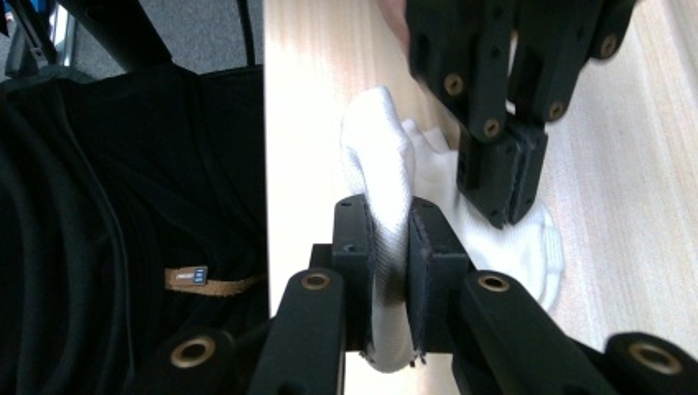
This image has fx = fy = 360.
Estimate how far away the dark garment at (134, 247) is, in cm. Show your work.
True size ~ 23.1 cm
Edges: (134, 74), (134, 371)
Size in pixels = 371 - 74 = 297 px
Distance = focal length * true size / size in pixels = 360 * 23.1 / 297 = 28.0 cm
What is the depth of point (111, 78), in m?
0.301
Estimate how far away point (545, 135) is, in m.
0.119
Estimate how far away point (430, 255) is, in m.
0.071
